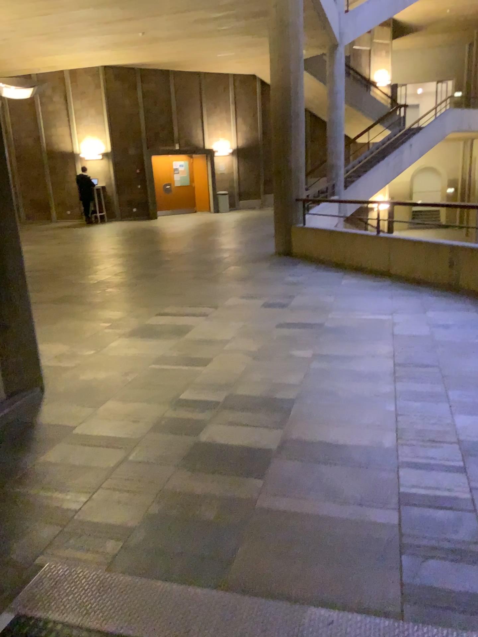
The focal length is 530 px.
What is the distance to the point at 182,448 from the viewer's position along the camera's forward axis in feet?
9.22

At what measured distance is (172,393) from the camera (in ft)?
11.6

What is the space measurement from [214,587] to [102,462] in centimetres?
105

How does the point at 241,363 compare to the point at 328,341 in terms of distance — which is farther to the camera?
the point at 328,341

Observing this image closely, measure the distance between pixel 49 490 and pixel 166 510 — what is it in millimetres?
603

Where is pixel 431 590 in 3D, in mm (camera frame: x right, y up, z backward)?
(659, -951, -1803)

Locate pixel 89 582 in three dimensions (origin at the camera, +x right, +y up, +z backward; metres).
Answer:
(-0.53, -0.97, -1.89)

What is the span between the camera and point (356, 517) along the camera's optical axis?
7.21 ft

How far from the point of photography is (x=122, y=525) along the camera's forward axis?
2.20 meters

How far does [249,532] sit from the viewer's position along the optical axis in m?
2.13

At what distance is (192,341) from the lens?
4.59 metres

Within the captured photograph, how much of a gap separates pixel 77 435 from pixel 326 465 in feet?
4.62

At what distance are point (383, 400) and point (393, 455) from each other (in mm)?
653

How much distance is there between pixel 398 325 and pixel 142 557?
3.32m

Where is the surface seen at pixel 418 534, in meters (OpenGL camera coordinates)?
(0.71, -0.88, -2.09)

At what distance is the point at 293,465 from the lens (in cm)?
261

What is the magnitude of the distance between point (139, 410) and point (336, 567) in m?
1.70

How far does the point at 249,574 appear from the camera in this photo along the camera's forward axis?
75.1 inches

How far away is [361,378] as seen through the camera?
3.63m

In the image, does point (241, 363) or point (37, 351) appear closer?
point (241, 363)
